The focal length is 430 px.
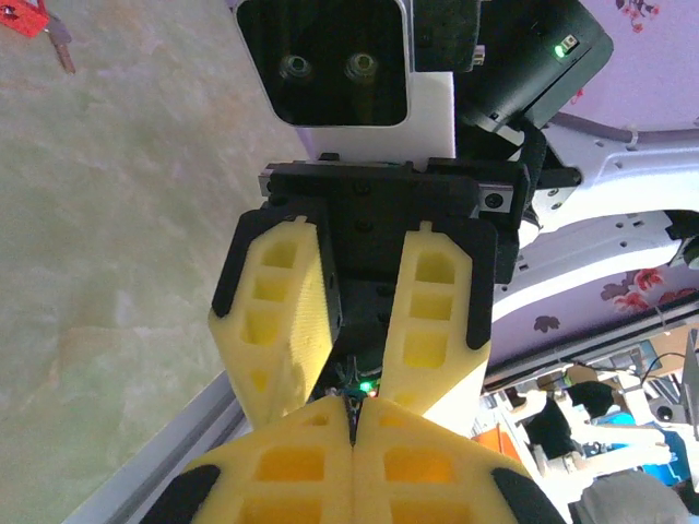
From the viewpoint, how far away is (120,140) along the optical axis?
1.051 feet

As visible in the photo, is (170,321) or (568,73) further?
(170,321)

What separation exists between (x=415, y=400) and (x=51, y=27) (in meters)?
0.37

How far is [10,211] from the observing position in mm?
221

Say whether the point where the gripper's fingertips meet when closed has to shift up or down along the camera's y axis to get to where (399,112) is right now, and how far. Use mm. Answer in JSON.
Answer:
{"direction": "up", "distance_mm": 72}

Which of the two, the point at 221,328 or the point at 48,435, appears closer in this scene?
the point at 221,328

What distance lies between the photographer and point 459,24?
10.8 centimetres

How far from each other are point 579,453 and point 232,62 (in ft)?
4.24

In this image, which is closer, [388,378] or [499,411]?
[388,378]

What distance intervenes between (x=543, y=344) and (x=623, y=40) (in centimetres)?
49.6

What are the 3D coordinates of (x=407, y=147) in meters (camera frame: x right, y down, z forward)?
(0.020, -0.040, 0.149)

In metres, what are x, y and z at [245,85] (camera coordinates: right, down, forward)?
(-0.146, -0.246, 0.597)

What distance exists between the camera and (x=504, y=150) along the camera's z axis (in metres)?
0.22

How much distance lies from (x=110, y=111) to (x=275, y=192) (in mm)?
249

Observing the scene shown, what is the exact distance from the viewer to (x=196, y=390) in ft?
0.92

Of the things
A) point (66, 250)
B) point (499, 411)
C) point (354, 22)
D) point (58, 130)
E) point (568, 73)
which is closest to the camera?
point (354, 22)

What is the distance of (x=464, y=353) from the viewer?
0.10 m

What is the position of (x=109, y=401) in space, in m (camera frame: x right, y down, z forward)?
(-0.126, 0.073, 0.224)

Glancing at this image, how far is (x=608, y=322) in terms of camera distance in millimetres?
721

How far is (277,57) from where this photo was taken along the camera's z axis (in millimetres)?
109

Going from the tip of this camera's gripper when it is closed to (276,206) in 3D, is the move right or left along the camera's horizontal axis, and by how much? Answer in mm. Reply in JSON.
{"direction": "left", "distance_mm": 27}

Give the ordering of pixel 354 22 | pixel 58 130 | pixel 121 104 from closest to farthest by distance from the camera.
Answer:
pixel 354 22, pixel 58 130, pixel 121 104

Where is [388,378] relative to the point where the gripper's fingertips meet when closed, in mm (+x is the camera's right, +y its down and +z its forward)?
(8, -1, 11)

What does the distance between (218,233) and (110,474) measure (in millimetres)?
217

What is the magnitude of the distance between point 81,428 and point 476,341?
0.652ft

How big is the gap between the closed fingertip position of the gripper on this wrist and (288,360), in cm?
2.5

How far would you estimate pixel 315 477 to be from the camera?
66 millimetres
